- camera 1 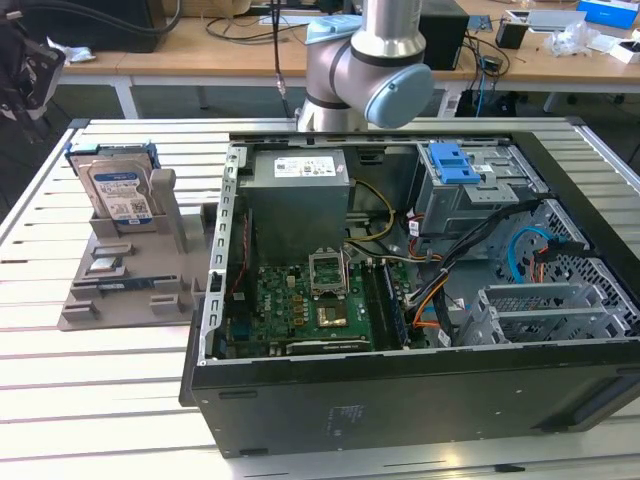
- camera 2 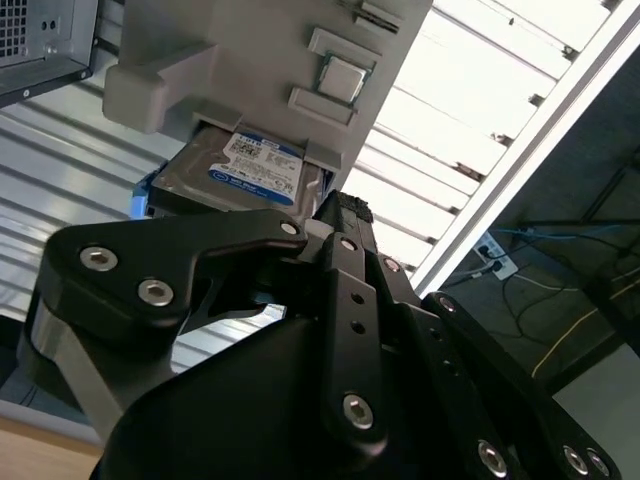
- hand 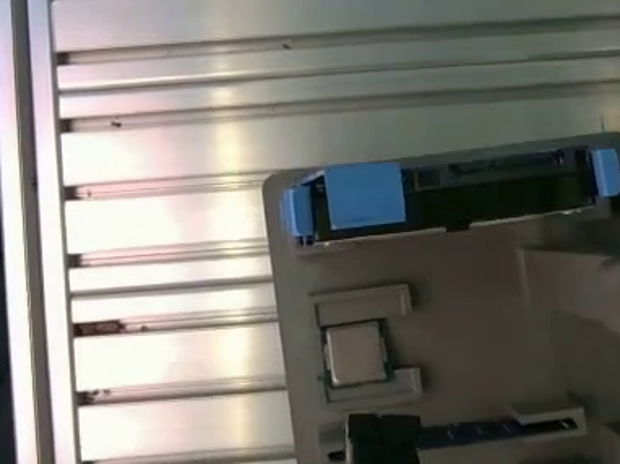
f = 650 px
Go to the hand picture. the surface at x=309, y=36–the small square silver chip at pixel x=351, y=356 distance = 188 mm
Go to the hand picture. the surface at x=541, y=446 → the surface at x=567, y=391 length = 35 mm
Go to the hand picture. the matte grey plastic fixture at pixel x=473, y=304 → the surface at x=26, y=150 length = 276 mm
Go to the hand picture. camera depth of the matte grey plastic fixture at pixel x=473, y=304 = 368 mm
